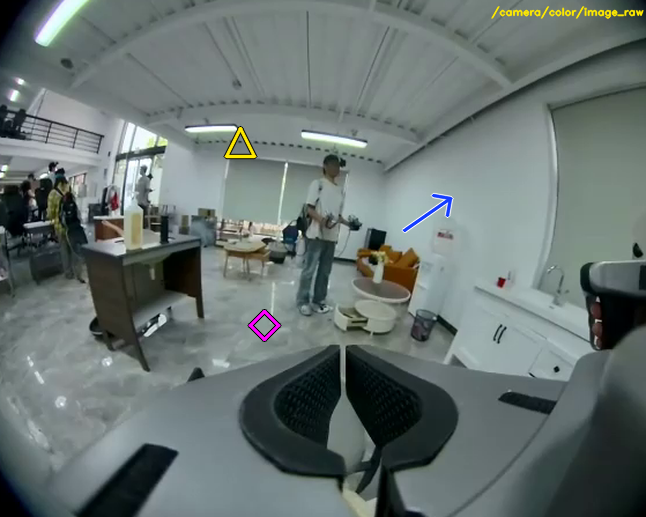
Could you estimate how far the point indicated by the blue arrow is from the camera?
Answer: 6.5ft
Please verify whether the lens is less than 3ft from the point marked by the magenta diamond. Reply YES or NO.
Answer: NO
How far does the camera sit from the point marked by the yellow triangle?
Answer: 12.6ft
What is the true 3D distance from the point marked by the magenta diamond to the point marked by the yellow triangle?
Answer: 15.0ft
